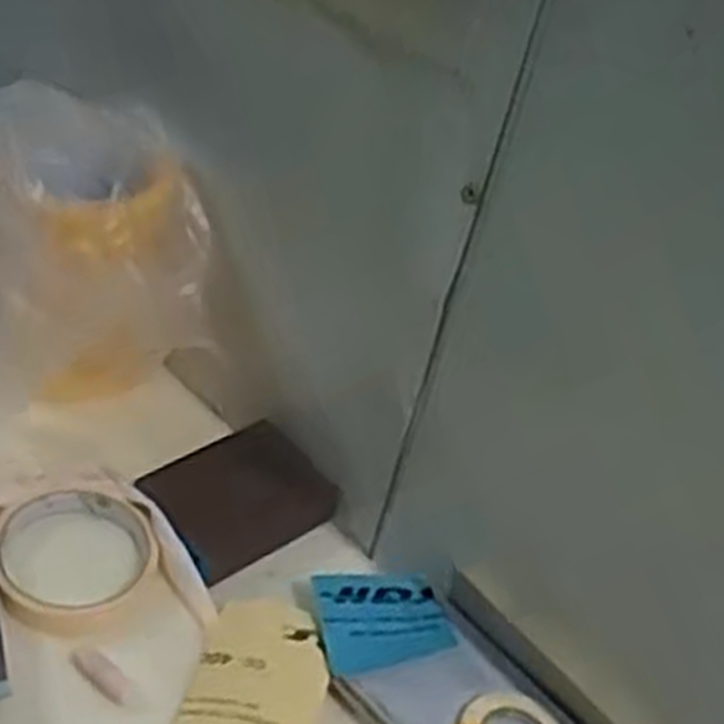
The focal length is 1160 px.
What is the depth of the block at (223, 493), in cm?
65.2
